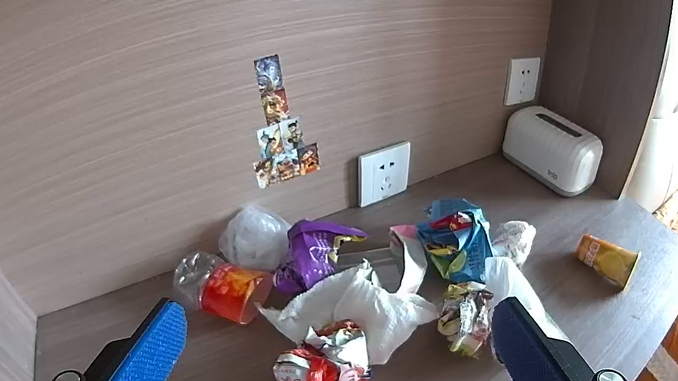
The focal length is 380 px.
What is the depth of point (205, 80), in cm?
35.3
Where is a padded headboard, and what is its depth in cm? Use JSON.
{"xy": [658, 171], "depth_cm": 67.7}
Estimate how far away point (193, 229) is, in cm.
44.3
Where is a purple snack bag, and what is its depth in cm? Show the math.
Position in the image: (315, 240)
Edges: (276, 288), (336, 224)
Apparent span = sqrt((336 - 276)^2 + (288 - 224)^2) = 88 px
Physical span: about 9.3 cm
Distance = focal length * physical span / apparent span = 380 * 9.3 / 88 = 40.2 cm
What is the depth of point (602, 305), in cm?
37.1
